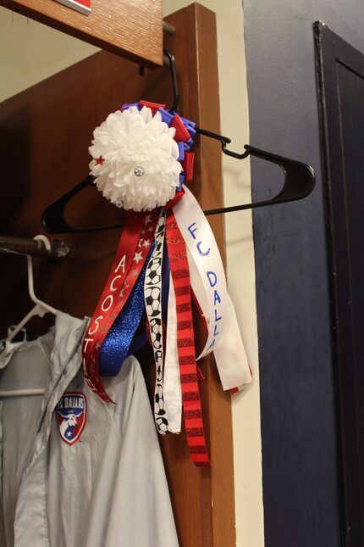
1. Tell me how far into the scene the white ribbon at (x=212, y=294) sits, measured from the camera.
about 1.36 m
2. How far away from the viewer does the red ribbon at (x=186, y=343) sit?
about 1.38 m
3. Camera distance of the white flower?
about 1.35 m
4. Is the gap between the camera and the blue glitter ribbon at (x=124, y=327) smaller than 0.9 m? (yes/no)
no
